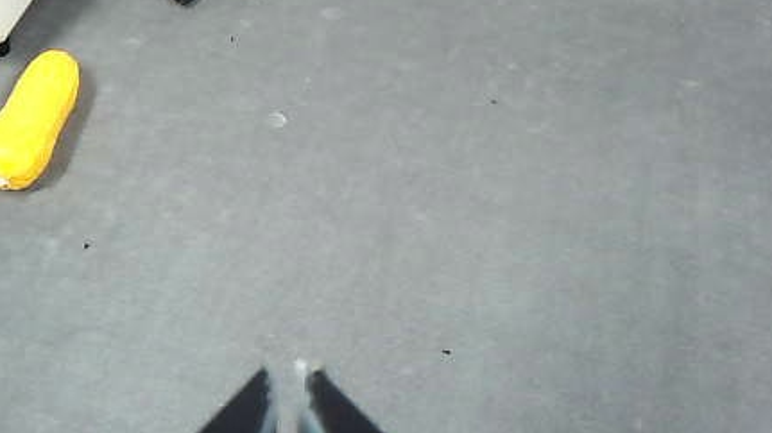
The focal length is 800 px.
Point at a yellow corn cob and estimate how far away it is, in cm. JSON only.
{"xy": [15, 145], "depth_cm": 53.8}
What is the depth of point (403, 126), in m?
0.64
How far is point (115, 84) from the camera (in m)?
0.63
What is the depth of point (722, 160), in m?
0.65
